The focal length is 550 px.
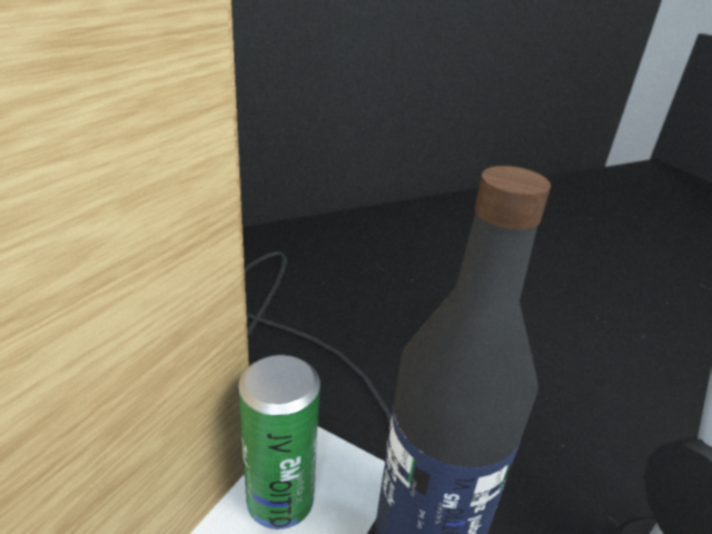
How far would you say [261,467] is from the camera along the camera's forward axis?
37.3cm

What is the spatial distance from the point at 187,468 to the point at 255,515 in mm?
72

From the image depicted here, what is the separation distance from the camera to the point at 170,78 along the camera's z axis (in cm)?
25.1

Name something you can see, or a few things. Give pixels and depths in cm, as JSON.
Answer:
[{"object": "bottle", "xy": [467, 376], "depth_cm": 27.2}, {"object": "can", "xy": [279, 439], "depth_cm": 35.5}]

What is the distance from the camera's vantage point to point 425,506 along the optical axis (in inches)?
12.63

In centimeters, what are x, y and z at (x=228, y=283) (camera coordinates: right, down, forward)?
(-8.0, 1.0, 34.4)

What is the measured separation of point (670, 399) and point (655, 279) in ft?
0.796

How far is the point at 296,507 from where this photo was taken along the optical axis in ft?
1.319

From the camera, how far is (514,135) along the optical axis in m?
1.112

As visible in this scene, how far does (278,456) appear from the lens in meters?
0.364

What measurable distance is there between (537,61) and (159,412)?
3.194ft

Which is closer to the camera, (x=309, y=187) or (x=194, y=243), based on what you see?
(x=194, y=243)

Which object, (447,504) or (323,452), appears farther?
(323,452)

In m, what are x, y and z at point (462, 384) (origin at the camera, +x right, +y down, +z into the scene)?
(0.053, 0.059, 0.274)

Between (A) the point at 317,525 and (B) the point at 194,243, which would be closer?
(B) the point at 194,243

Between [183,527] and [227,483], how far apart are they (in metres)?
0.047

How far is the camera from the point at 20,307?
22.3 cm

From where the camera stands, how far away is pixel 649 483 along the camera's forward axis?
340 millimetres
